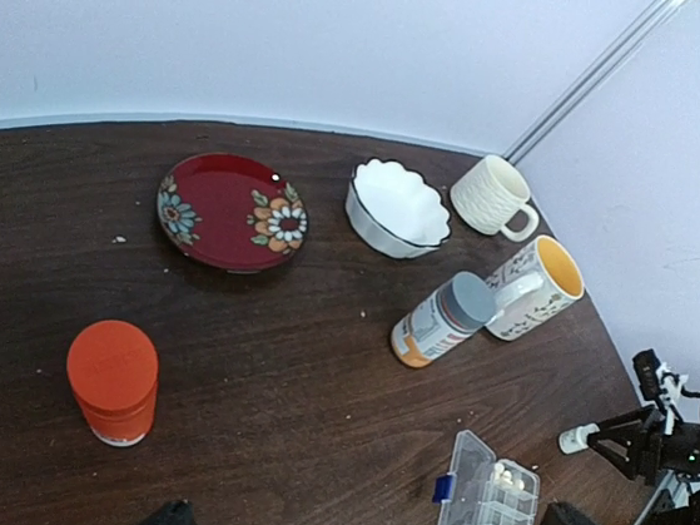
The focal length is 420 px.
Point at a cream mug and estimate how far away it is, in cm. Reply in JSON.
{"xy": [539, 282], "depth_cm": 43.3}
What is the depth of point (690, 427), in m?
0.358
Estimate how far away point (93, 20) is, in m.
0.298
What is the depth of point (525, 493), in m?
0.409
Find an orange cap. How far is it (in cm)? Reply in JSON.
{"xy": [113, 366], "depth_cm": 19.5}
